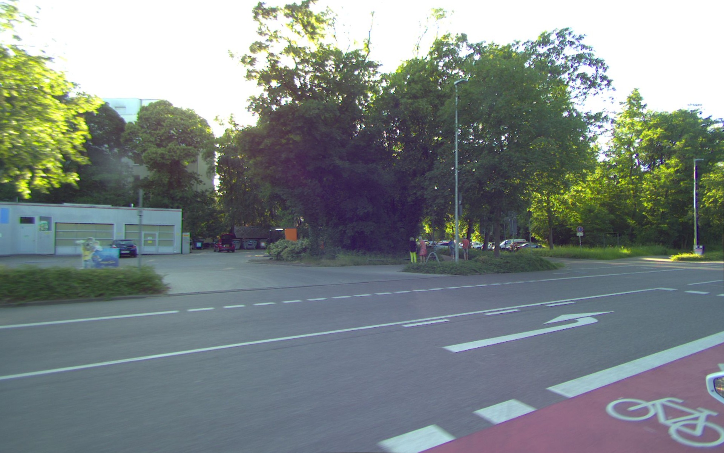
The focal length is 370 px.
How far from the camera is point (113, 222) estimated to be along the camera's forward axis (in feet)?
109

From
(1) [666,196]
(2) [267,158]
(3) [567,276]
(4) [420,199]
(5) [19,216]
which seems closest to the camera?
(3) [567,276]

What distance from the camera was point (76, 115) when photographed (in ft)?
33.2

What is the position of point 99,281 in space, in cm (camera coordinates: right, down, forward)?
(-707, 133, 988)

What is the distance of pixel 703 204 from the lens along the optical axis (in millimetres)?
35194

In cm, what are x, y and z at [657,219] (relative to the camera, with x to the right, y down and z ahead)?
(3688, -118, 4679)

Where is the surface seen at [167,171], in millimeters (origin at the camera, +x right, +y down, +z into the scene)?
(-24938, -7054, 46949)

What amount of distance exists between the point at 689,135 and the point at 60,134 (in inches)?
2595

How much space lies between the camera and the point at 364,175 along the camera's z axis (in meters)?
24.8

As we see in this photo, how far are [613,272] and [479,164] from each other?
6933 millimetres

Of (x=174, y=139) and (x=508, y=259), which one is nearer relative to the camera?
(x=508, y=259)

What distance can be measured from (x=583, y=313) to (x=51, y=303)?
11.4m

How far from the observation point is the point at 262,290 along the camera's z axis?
1066 cm

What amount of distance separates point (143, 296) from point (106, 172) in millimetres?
45359

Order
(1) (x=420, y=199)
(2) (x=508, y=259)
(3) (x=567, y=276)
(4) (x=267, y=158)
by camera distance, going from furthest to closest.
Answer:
1. (1) (x=420, y=199)
2. (4) (x=267, y=158)
3. (2) (x=508, y=259)
4. (3) (x=567, y=276)

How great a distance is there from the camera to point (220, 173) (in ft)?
166

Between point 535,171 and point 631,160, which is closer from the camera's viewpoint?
point 535,171

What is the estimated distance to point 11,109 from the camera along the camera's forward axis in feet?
30.9

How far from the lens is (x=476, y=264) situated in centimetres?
1741

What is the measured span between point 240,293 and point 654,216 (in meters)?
54.3

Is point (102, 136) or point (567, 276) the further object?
point (102, 136)

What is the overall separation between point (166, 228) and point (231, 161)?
1639cm

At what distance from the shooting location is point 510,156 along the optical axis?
15408 mm
